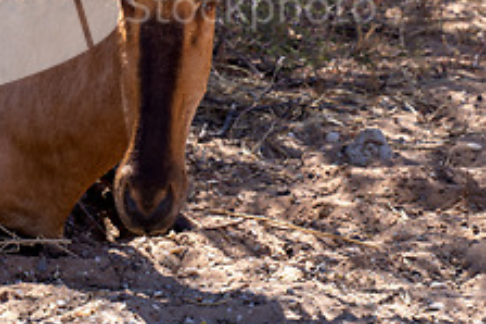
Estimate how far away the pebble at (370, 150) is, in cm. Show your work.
Edges: (342, 151), (392, 151)
Real size ≈ 21.9 cm
Size in the image = 392 − 342 = 50 px
Focal length ≈ 2650 px
Depth = focal length × real size / size in the image = 2650 × 21.9 / 50 = 1160.7 cm
